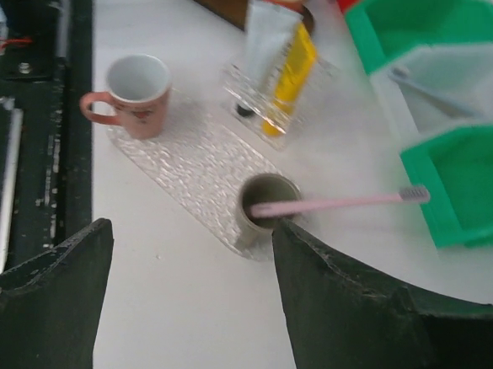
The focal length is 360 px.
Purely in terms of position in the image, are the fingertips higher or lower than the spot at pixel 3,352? higher
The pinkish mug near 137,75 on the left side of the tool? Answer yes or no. yes
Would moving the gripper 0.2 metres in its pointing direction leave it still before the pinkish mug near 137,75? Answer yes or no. yes
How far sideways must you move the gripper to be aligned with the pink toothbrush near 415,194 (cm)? right: 17.8 centimetres
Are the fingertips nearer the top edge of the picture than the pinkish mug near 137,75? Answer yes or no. no
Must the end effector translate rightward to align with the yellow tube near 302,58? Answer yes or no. yes
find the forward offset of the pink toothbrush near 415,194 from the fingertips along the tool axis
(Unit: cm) about 9.6 centimetres
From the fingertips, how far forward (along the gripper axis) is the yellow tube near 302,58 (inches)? about 9.2 inches
